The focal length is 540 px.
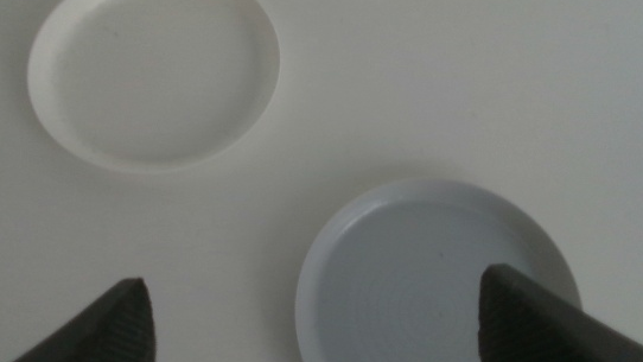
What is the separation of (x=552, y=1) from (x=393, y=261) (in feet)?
0.91

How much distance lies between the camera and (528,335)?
0.320ft

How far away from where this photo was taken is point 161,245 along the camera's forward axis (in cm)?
37.2

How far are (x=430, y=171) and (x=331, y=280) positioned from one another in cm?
10.9

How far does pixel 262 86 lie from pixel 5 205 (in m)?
0.20

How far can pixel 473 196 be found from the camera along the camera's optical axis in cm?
38.7

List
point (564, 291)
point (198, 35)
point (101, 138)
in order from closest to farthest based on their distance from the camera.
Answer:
point (564, 291) → point (101, 138) → point (198, 35)

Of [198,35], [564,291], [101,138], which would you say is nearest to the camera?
[564,291]

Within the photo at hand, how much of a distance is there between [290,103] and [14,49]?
0.22m

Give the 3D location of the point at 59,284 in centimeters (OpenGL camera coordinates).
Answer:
(-17.6, -7.0, -35.9)

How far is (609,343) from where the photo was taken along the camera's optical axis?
0.08 meters

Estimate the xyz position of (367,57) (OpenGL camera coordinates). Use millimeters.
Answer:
(37, 99, -432)

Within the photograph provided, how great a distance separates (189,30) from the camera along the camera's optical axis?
0.43m

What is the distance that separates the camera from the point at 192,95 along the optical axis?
40.9cm

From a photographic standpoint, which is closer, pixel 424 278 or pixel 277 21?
pixel 424 278

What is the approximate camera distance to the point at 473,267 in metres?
0.37

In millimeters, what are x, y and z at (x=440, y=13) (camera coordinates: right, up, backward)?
(101, 142, -460)

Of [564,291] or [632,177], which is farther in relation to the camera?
[632,177]

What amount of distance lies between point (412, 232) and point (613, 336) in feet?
0.96

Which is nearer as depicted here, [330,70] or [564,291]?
[564,291]

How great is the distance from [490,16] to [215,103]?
24.5 cm

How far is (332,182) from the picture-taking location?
0.39m

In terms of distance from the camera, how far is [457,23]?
0.46 m
